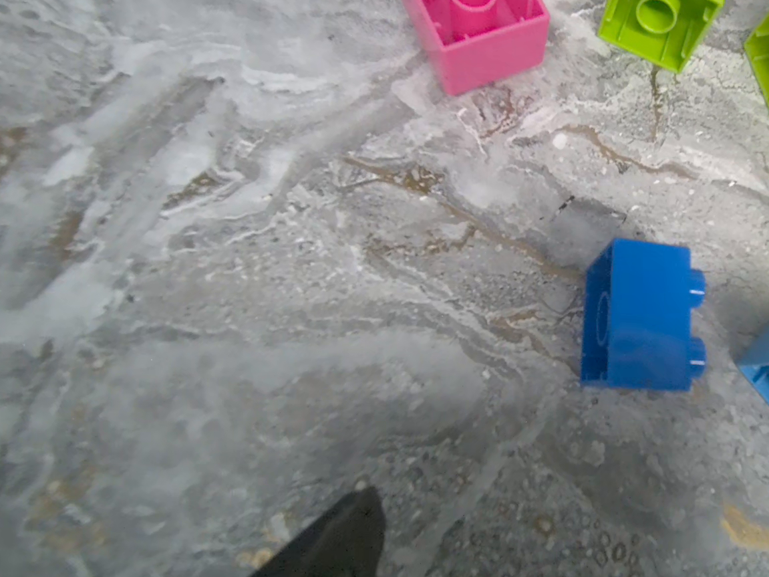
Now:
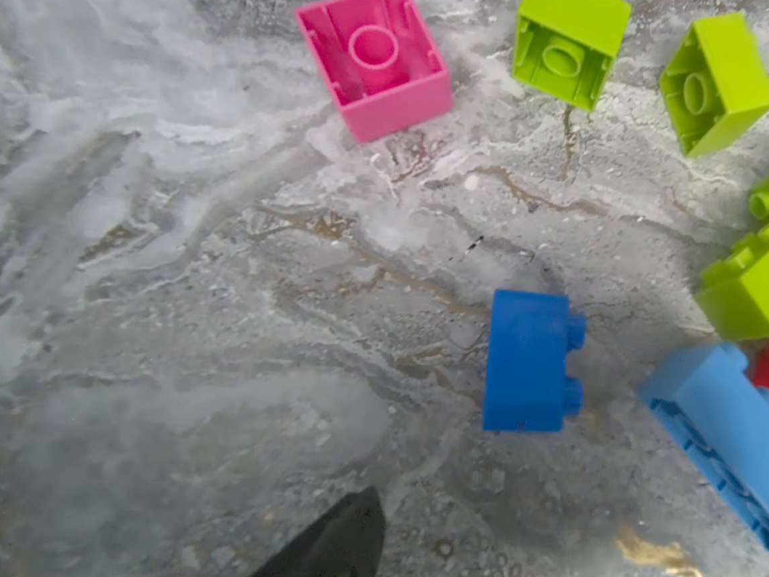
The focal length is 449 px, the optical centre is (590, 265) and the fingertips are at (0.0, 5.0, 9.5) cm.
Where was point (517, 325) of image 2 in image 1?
[638, 276]
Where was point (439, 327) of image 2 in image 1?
[532, 289]
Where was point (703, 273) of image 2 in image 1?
out of view
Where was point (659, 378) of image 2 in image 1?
[767, 345]
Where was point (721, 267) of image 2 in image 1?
out of view
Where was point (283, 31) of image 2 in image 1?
out of view
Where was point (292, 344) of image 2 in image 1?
[382, 302]
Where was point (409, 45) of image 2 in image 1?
out of view
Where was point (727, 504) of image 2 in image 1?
out of view
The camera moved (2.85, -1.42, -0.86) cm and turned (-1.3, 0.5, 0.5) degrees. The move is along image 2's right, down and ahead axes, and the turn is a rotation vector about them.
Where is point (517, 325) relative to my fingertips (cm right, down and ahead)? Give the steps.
In image 1: (638, 276)
Lens distortion: small
With the camera's turn undone = (638, 276) rotated by (1.3, -0.5, -0.5) degrees = (634, 265)
Parallax in x = 634 - 517 = 117 px
Pixels from centre = 634 - 590 = 44 px
Depth = (focal length * move right - pixels from centre * move ahead) / parallax = (449 * 2.85 - 44 * (-0.86)) / 117 = (1279.65 - (-37.84)) / 117 = 1317.49 / 117 = 11.3 cm
Right of the camera = (x - centre x) * depth / focal length = (517 - 590) * 11.3 / 449 = -1.8 cm
Down from the camera = (y - centre y) * depth / focal length = (325 - 265) * 11.3 / 449 = 1.5 cm
From the fingertips = (right, down, depth) - fingertips = (-1.8, 1.5, 11.3) - (0.0, 5.0, 9.5) = (-1.8, -3.5, 1.8) cm
If I closed now, would that point be between the fingertips? no
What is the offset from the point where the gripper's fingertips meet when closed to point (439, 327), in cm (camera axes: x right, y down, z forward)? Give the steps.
In image 1: (532, 289)
Lens distortion: small
With the camera's turn undone = (532, 289) rotated by (1.3, -0.5, -0.5) degrees = (528, 279)
Parallax in x = 528 - 439 = 89 px
Pixels from centre = 528 - 590 = -62 px
Depth = (focal length * move right - pixels from centre * move ahead) / parallax = (449 * 2.85 - (-62) * (-0.86)) / 89 = (1279.65 - 53.32) / 89 = 1226.33 / 89 = 13.8 cm
Right of the camera = (x - centre x) * depth / focal length = (439 - 590) * 13.8 / 449 = -4.6 cm
Down from the camera = (y - centre y) * depth / focal length = (327 - 265) * 13.8 / 449 = 1.9 cm
From the fingertips = (right, down, depth) - fingertips = (-4.6, 1.9, 13.8) - (0.0, 5.0, 9.5) = (-4.6, -3.1, 4.3) cm
If I closed now, would that point be between the fingertips? no
